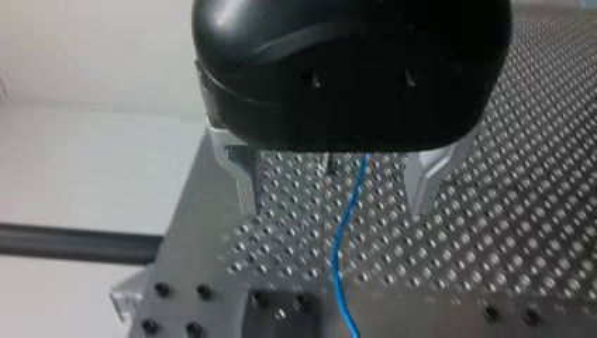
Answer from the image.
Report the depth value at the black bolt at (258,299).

30.9 cm

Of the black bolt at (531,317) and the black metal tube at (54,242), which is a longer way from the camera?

the black metal tube

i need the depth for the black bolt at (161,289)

31.5 cm

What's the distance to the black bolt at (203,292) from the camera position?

31.7 cm

